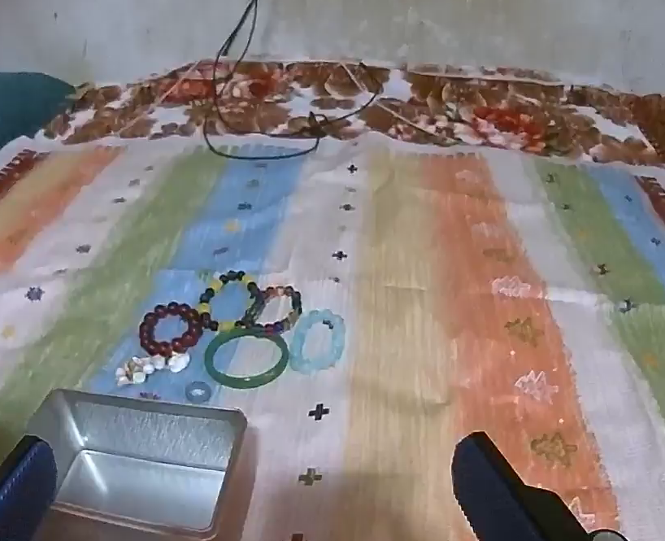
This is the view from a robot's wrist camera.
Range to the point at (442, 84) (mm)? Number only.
980
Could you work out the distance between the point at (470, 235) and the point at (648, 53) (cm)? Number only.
82.4
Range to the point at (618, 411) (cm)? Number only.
37.3
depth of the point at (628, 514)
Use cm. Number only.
28.7
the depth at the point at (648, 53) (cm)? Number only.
93.2
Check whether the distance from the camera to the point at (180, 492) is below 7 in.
No
